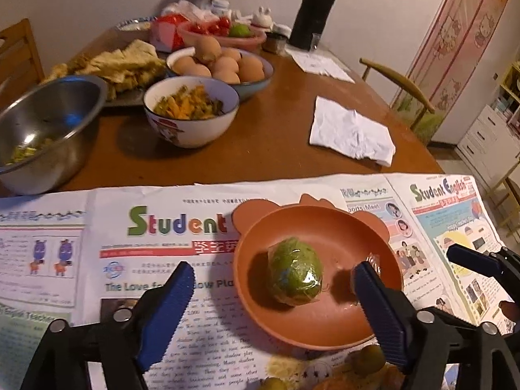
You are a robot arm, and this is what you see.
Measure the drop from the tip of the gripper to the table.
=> I'd estimate 7.8 cm.
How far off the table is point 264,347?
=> Its height is 0.0 cm.
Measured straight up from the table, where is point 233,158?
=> It's 0.0 cm up.
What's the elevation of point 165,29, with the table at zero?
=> It's 6.4 cm up.
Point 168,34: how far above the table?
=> Its height is 5.2 cm.
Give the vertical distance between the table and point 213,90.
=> Its height is 4.5 cm.
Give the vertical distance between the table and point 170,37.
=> It's 4.6 cm up.
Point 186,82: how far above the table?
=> Its height is 5.0 cm.
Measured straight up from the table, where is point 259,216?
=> It's 2.7 cm up.
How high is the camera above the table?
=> The camera is at 19.8 cm.
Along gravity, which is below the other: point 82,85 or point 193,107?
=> Point 193,107 is lower.
